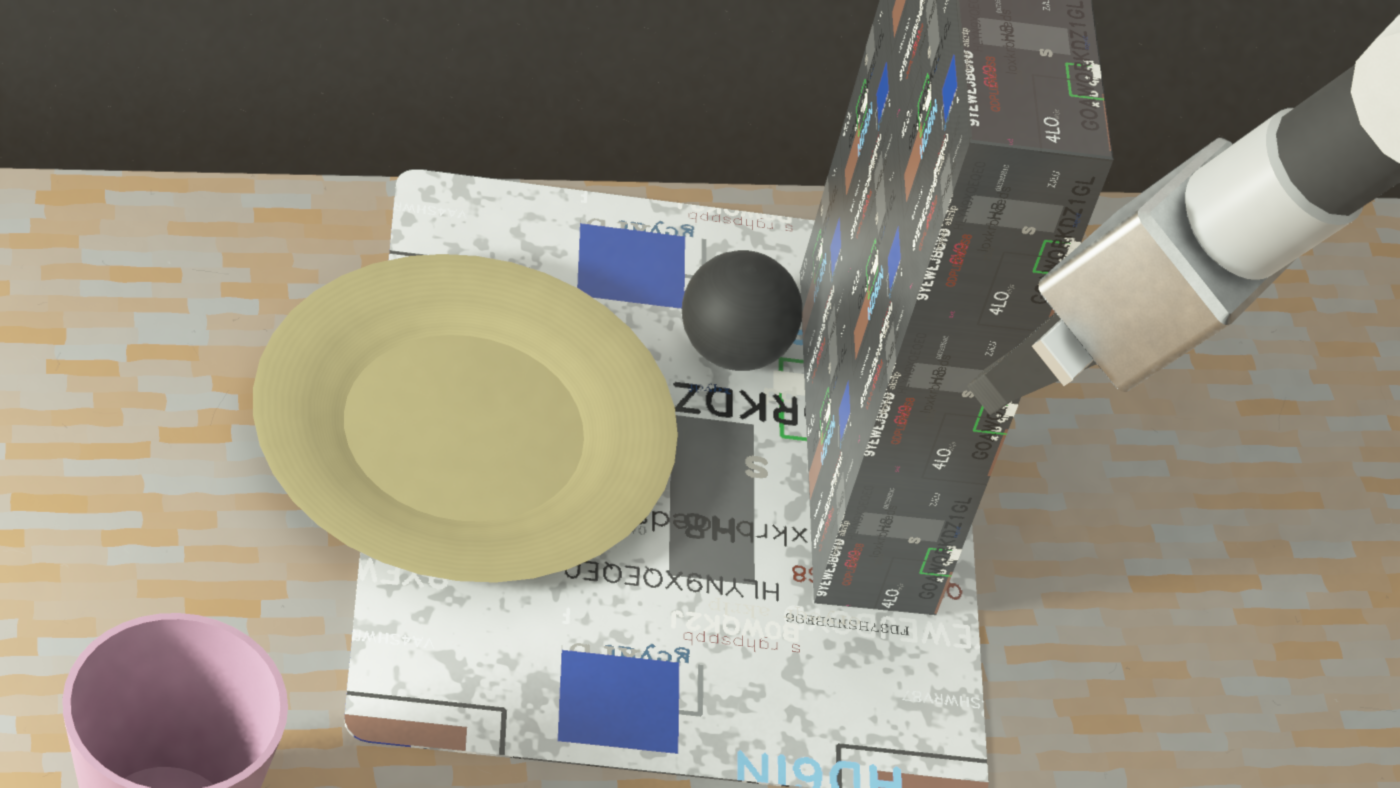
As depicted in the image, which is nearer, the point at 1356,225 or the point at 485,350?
the point at 485,350

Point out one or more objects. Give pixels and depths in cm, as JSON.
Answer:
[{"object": "plate", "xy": [464, 418], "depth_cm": 145.1}, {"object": "box", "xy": [937, 274], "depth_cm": 125.8}]

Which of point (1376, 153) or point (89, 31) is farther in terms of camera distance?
point (89, 31)

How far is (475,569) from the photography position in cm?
138.4

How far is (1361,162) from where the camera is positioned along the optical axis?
3.482 ft

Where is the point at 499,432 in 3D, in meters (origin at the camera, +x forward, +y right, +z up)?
(1.449, -0.091, -0.018)

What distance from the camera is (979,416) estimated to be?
1.325m

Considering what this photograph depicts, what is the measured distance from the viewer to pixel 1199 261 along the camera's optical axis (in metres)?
1.112

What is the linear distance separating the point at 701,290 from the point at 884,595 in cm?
16.9

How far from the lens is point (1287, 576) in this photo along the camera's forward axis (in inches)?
58.42

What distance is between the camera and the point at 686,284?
5.037 ft

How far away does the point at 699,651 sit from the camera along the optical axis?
4.574 feet

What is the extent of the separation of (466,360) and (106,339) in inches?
6.47

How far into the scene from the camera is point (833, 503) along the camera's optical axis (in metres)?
1.400

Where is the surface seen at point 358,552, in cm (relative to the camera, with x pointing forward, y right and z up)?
(139.8, -15.0, -7.0)

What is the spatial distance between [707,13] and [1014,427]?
42.8cm

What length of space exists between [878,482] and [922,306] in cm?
11.2
